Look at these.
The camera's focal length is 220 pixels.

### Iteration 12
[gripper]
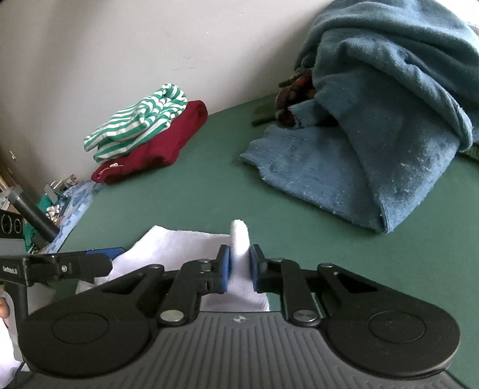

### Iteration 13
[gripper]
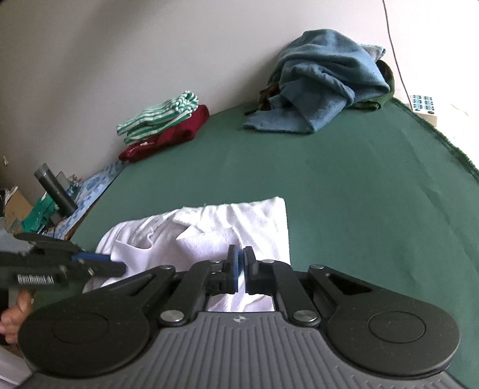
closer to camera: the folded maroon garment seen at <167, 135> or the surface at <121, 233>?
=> the surface at <121, 233>
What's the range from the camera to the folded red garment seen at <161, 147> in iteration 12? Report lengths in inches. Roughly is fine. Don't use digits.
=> fourteen inches
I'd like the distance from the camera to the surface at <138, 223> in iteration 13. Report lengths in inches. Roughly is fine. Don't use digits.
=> ten inches
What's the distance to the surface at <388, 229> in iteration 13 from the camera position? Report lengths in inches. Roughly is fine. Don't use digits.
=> seven inches
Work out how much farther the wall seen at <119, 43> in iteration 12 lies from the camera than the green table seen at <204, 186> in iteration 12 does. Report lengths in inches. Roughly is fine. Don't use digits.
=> five inches
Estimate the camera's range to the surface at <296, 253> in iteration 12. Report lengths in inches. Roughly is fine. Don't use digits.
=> six inches
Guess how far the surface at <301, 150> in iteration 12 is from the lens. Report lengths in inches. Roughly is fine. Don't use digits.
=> nine inches
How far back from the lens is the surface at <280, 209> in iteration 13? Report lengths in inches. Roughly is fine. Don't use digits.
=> eight inches
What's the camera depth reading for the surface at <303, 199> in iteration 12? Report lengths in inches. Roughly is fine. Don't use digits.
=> seven inches
